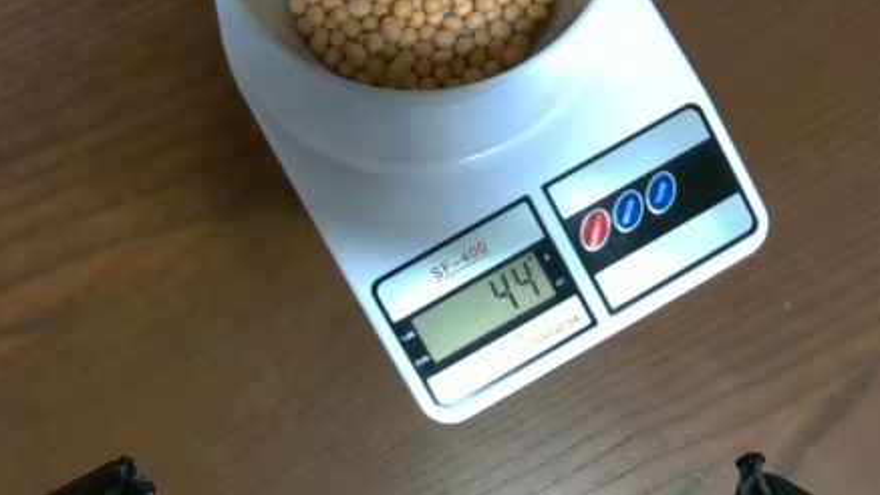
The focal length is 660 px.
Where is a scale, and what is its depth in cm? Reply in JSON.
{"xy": [534, 206], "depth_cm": 24.4}
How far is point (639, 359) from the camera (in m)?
0.261
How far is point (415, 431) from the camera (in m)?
0.258
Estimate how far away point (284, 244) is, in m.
0.262
